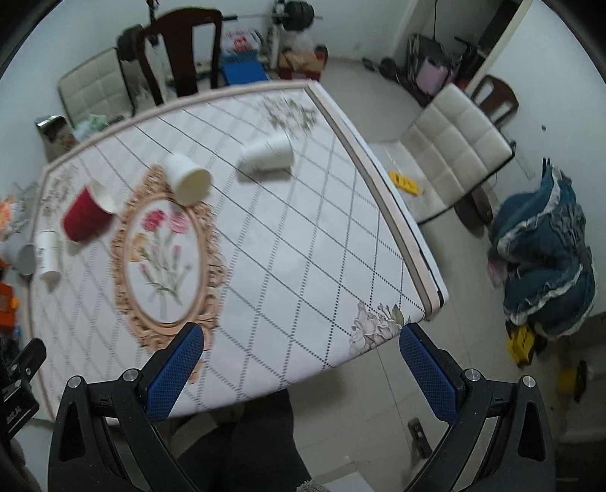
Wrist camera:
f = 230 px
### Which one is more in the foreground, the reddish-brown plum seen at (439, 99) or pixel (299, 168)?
reddish-brown plum not visible

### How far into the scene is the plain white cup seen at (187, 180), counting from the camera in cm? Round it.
34

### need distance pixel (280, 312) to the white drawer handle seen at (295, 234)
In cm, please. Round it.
no white drawer handle in this image

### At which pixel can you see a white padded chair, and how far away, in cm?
(456, 151), 75 centimeters

